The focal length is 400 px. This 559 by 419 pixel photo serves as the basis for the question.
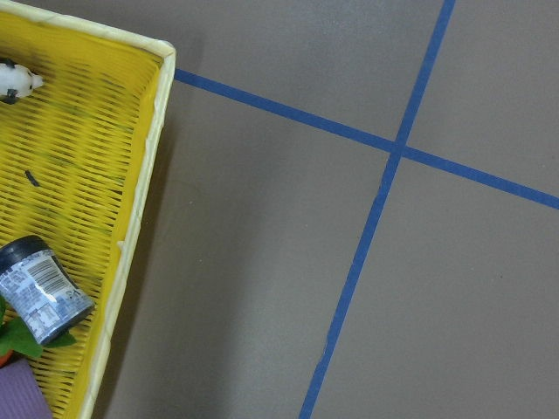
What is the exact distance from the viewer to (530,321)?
0.364 m

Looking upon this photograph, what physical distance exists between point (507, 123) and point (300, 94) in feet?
0.618

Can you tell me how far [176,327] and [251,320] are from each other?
0.222 feet

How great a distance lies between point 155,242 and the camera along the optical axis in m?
0.359

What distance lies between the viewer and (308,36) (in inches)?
14.07

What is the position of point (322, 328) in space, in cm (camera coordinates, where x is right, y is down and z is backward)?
(3.9, 10.9, -36.3)

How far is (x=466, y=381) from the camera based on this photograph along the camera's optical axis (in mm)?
364

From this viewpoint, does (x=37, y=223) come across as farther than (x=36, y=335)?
Yes

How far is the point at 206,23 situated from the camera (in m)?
0.356

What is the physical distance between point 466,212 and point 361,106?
134 millimetres

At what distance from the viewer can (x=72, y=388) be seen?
1.153 feet

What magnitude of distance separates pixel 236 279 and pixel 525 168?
0.279 metres

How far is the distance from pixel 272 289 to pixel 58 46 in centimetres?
26.3

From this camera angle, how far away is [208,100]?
357 mm

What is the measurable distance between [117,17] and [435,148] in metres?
0.305

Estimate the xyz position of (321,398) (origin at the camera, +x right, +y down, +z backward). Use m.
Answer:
(0.038, 0.172, -0.364)

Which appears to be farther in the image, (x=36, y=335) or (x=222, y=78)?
(x=222, y=78)

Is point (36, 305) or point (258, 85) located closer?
point (36, 305)

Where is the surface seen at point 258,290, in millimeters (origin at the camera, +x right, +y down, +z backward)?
(-19, 74, -362)

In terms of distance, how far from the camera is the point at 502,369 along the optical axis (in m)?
0.365

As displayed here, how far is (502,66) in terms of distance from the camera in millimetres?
360
